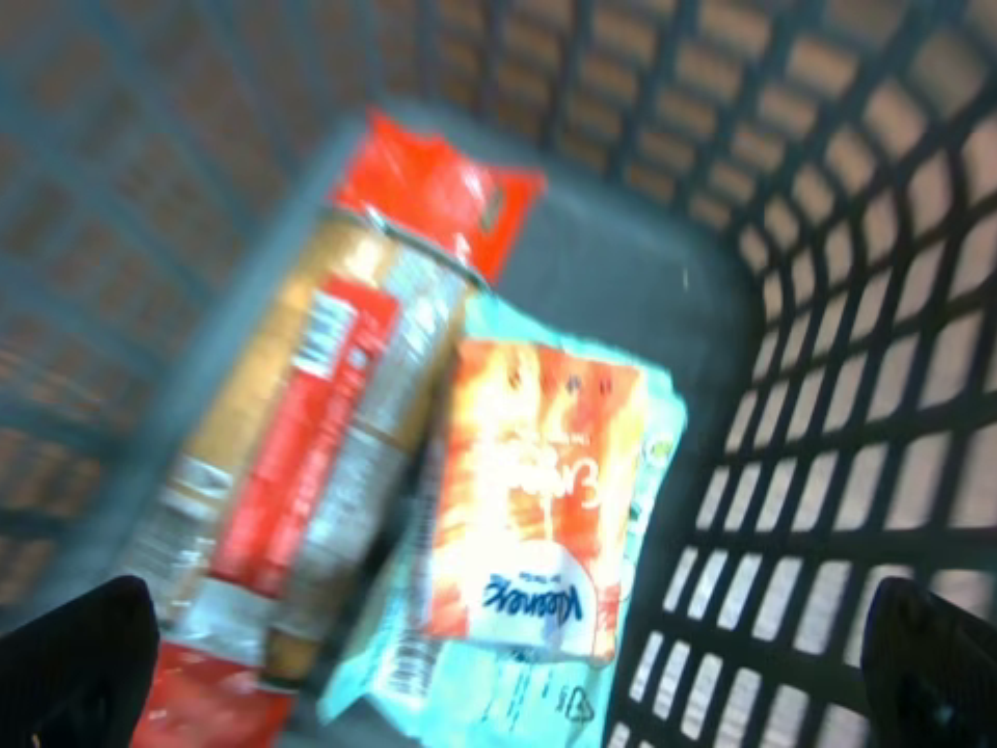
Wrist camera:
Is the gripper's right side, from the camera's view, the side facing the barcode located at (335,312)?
No
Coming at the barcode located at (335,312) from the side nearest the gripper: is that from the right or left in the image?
Right
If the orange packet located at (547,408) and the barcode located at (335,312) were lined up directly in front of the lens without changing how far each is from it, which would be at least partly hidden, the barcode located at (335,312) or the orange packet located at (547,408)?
The barcode
